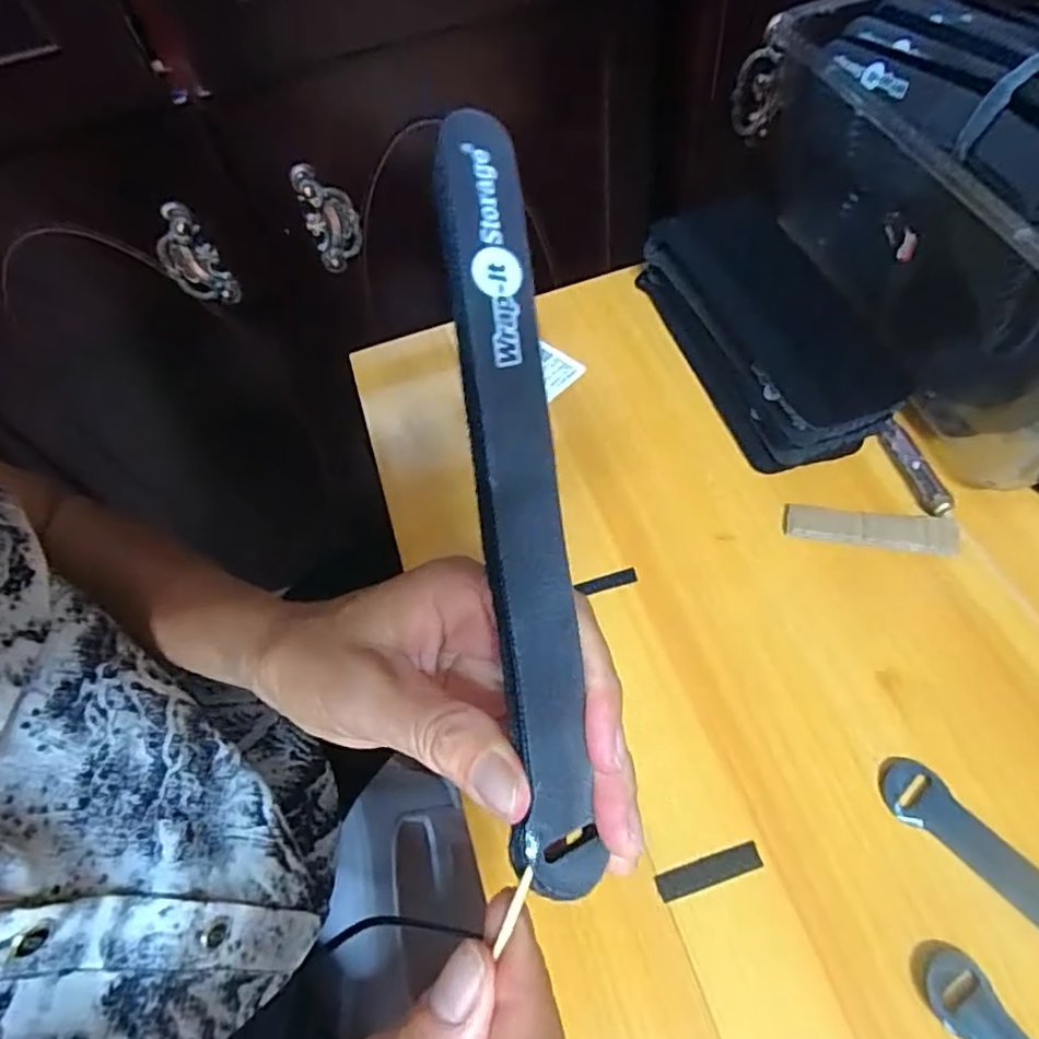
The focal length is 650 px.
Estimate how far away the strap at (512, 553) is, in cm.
16.4
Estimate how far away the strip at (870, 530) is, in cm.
36.0
